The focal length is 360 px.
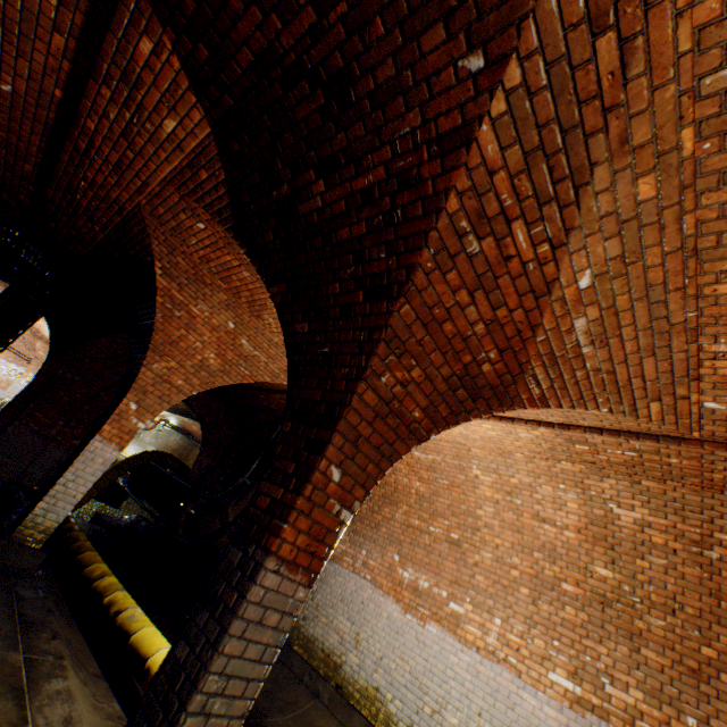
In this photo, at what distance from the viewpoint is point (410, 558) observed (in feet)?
22.4

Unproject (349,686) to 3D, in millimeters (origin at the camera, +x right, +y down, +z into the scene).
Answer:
(-239, 5442, 6121)

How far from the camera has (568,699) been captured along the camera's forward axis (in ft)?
15.2

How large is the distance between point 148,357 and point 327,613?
5.86 meters

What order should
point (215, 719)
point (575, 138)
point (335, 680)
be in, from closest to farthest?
point (575, 138), point (215, 719), point (335, 680)

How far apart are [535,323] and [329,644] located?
7090mm

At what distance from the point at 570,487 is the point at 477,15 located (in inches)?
207

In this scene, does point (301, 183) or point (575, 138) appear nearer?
point (575, 138)

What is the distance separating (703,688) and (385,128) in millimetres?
6520

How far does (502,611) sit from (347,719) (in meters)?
3.02

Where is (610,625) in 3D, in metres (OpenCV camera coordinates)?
(3.23, 3.42, 4.75)

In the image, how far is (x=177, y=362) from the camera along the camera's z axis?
6164 mm

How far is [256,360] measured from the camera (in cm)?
642

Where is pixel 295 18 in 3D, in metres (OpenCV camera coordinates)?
(-0.37, -1.89, 1.99)

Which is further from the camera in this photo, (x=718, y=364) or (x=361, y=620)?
(x=361, y=620)

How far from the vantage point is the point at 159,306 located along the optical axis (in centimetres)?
560

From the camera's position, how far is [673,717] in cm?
410

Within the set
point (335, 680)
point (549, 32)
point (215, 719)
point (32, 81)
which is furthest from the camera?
point (335, 680)

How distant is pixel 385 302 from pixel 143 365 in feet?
16.9

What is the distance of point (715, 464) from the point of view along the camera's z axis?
3.40 m

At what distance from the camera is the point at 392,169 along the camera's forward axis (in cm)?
224

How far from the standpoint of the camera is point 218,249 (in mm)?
4512

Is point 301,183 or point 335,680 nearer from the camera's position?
point 301,183
